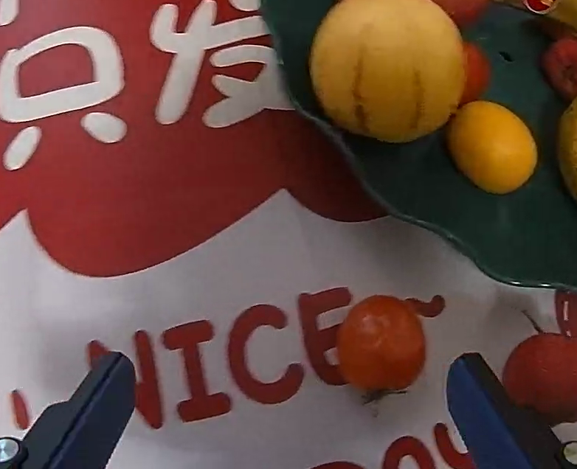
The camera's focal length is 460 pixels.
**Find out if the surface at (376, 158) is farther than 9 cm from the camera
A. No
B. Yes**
B. Yes

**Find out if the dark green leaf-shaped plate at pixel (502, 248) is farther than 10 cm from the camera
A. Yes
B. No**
A. Yes

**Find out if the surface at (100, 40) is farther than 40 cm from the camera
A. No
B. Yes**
A. No

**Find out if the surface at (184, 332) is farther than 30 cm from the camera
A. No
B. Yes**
A. No

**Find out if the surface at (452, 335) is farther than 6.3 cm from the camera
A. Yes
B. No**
A. Yes

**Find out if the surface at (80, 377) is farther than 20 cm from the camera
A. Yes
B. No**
B. No

